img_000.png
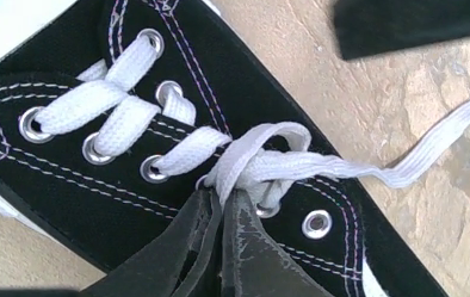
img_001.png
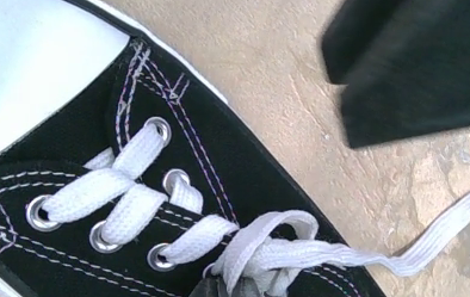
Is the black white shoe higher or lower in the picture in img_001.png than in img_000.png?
Lower

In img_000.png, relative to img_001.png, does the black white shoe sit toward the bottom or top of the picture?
Top

